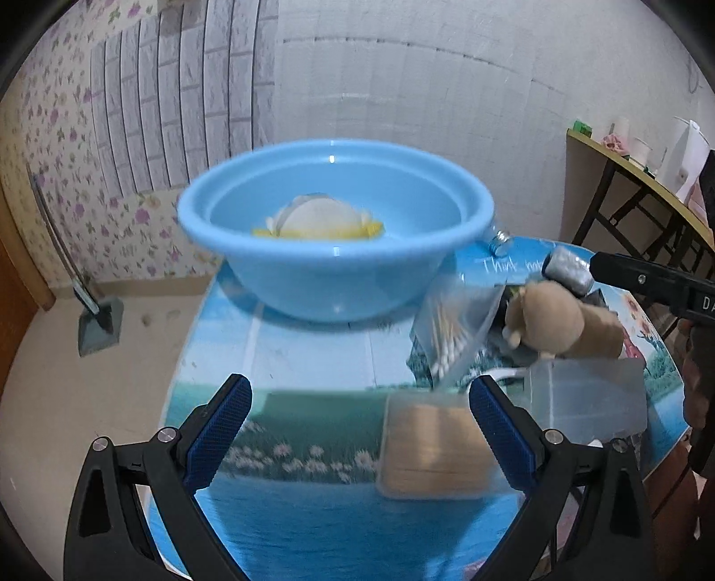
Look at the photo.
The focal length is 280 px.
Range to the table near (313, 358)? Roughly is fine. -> approx. 192 mm
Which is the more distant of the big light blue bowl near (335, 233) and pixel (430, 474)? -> the big light blue bowl near (335, 233)
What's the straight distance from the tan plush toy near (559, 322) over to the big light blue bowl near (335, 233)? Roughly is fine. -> approx. 167 mm
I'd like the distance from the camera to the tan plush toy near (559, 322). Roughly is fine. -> approx. 136 mm
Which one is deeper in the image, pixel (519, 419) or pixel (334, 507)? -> pixel (334, 507)
